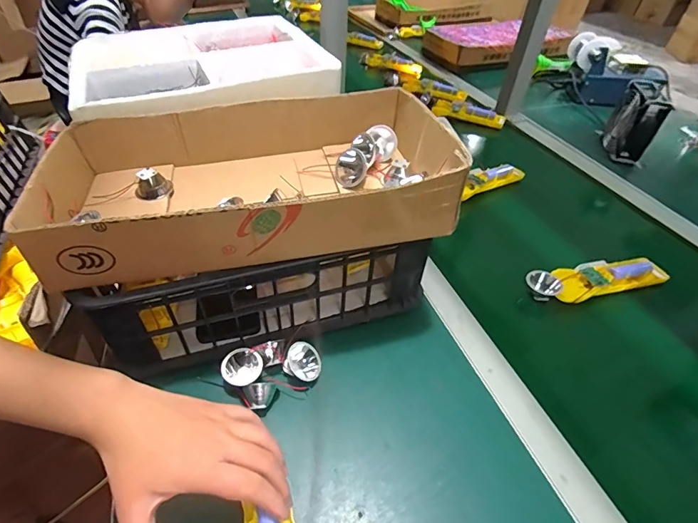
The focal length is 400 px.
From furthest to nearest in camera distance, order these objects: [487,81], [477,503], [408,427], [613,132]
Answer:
[487,81], [613,132], [408,427], [477,503]

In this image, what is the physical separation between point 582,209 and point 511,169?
0.819 feet

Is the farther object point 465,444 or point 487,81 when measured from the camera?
point 487,81

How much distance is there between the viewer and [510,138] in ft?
3.11

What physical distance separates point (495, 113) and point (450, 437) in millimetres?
767

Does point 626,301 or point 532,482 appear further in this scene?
point 626,301

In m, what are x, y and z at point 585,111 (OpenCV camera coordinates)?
(0.565, -0.363, 1.029)

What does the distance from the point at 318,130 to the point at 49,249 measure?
0.35 metres

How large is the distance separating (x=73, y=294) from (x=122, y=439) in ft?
0.54

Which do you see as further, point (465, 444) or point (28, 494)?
point (28, 494)

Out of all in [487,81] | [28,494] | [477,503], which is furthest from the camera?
[487,81]

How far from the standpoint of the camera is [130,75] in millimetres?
598

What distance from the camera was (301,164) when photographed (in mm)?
512

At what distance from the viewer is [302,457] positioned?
0.40m

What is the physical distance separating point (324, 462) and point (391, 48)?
1327mm

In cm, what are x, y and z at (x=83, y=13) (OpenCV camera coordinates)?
(-72.1, -67.2, 101.7)

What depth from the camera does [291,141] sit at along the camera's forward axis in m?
0.54

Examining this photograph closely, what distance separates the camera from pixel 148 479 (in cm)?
26.3

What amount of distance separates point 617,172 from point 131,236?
0.90 m

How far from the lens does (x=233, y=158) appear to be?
1.747 ft

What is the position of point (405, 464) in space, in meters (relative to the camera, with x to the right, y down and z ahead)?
(0.054, 0.201, 0.404)

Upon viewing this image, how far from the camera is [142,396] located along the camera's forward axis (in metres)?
0.29

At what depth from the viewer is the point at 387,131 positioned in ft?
1.74
